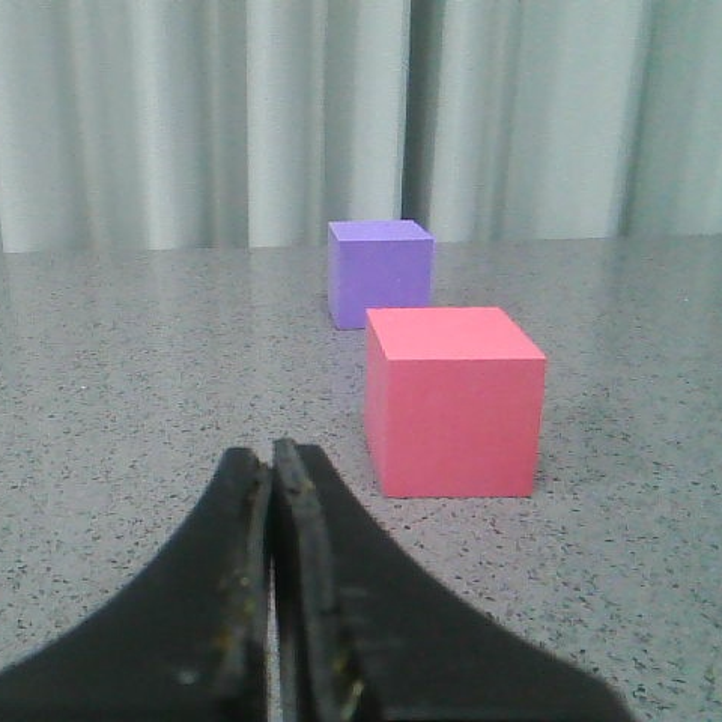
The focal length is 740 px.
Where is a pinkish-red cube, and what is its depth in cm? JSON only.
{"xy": [456, 375], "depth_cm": 27.7}
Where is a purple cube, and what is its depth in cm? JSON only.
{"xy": [379, 259], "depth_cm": 46.7}
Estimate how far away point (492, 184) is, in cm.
70.7
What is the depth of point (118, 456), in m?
0.330
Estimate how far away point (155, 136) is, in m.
0.654
